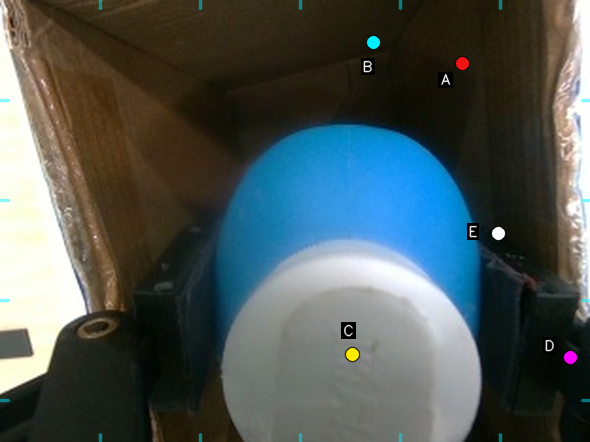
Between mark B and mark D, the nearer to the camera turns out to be mark D.
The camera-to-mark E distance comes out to 85 mm.
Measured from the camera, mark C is 57 mm away.
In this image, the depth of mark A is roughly 115 mm.
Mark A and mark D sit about 83 mm from each other.
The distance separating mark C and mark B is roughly 173 mm.
